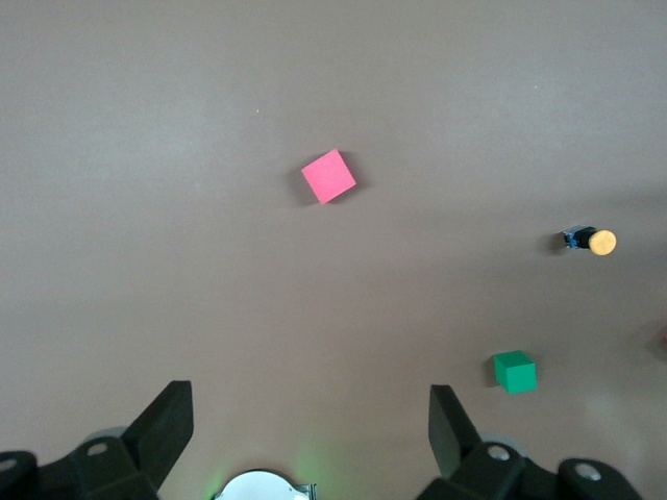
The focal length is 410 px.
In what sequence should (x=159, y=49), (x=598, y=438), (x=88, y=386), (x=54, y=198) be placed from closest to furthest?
(x=159, y=49)
(x=54, y=198)
(x=88, y=386)
(x=598, y=438)

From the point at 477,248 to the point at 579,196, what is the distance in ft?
0.618

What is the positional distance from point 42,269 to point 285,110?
47.5 centimetres

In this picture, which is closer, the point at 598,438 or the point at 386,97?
the point at 386,97

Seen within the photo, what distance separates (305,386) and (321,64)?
1.762 ft

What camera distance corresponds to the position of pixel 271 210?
653 millimetres

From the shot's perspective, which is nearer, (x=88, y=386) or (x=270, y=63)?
(x=270, y=63)

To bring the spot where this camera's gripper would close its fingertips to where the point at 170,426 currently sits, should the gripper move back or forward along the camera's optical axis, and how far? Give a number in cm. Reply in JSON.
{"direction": "back", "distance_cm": 3.3}

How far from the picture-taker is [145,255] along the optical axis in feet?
2.167

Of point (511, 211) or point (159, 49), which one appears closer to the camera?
point (159, 49)

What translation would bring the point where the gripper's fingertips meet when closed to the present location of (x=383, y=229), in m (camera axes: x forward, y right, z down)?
(0.502, 0.086, -0.103)

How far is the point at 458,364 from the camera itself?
2.361 ft

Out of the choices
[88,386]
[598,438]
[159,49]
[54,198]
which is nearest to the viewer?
[159,49]

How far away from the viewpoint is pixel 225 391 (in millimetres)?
715

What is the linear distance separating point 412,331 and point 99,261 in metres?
0.538

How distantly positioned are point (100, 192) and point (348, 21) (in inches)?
18.39

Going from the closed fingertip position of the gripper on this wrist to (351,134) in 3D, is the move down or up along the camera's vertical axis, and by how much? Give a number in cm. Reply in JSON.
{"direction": "up", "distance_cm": 25.0}

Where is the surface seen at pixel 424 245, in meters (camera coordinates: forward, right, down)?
(0.674, 0.146, -0.015)

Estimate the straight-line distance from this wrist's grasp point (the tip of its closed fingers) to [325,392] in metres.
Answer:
0.587

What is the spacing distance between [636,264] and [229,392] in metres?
0.745

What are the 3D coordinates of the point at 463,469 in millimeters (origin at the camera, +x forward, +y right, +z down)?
(100, 31, 53)

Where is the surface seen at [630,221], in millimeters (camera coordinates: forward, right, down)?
(678, 497, -56)

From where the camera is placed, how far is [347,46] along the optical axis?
607 mm

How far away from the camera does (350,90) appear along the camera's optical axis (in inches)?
24.39

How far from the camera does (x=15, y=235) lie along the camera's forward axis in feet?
2.120

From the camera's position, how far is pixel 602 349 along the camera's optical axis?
2.376 ft

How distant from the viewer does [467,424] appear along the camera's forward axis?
0.121m
